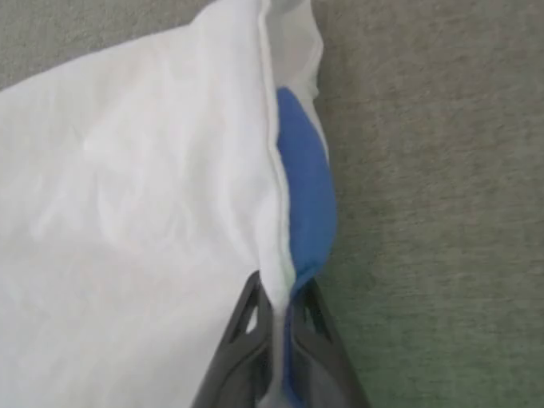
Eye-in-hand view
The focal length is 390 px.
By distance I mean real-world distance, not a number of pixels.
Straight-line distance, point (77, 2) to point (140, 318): 6 inches.
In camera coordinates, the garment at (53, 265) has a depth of 5 inches.
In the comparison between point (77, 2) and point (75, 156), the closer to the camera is point (75, 156).
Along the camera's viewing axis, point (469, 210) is 4 inches out.
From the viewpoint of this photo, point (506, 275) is 4 inches away.
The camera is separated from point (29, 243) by 6 inches.
